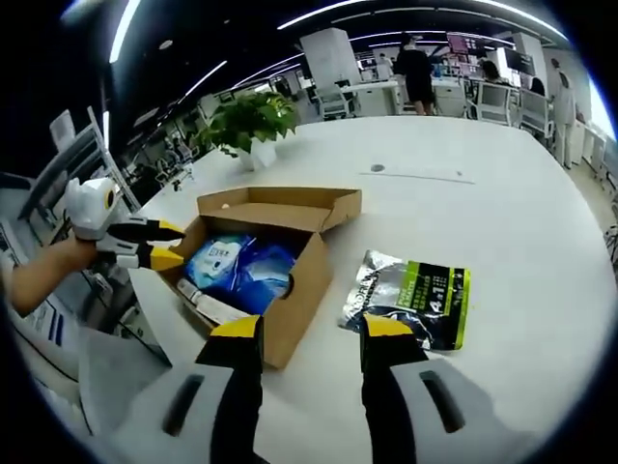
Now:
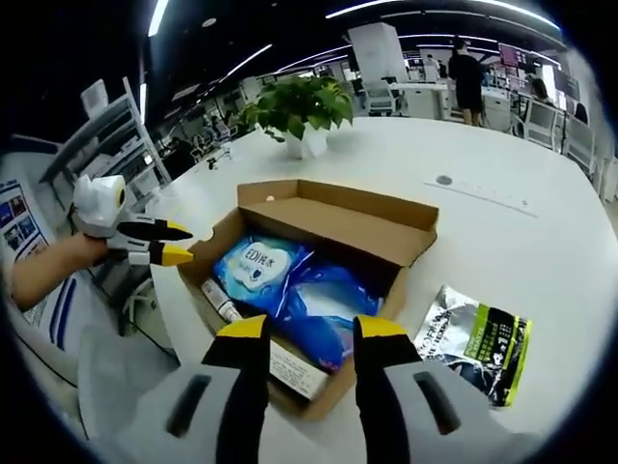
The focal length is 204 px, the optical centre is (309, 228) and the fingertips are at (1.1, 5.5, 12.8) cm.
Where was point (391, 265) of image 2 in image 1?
[306, 234]
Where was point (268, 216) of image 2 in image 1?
[222, 217]
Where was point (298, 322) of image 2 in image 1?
[246, 290]
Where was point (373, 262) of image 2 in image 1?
[296, 235]
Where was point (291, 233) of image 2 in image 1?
[240, 228]
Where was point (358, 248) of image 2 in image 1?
[286, 226]
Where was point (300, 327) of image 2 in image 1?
[248, 293]
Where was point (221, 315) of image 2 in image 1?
[193, 302]
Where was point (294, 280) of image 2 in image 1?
[244, 262]
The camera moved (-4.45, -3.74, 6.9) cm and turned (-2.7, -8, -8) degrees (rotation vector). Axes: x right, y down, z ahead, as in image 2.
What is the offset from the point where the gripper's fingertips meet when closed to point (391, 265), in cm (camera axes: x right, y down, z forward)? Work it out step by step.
Match in image 1: (306, 234)
Lens distortion: too large to triangulate
Depth ≈ 17.5 cm
Right of the camera ≈ 7.5 cm
Down from the camera ≈ 3.4 cm
From the fingertips = (right, down, depth) - fingertips = (7.5, 3.4, 17.5) - (1.1, 5.5, 12.8) = (6.4, -2.1, 4.7) cm
Would closing now pinch that exact spot? no
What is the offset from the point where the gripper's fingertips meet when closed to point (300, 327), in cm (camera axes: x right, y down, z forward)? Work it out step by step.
Match in image 1: (248, 293)
Lens distortion: too large to triangulate
Depth ≈ 18.7 cm
Right of the camera ≈ -0.9 cm
Down from the camera ≈ 9.9 cm
From the fingertips = (right, down, depth) - fingertips = (-0.9, 9.9, 18.7) - (1.1, 5.5, 12.8) = (-2.0, 4.4, 5.9) cm
Would closing now pinch that exact spot? no
